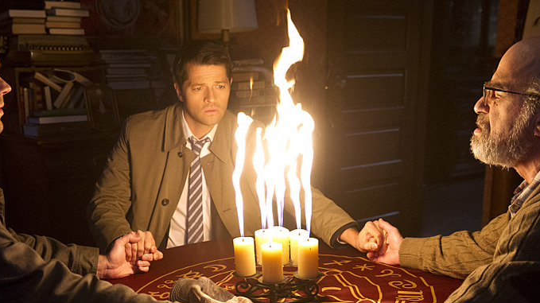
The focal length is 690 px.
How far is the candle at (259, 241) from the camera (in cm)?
168.6
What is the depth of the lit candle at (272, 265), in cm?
154.6
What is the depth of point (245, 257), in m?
1.58
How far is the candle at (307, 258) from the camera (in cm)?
157.3
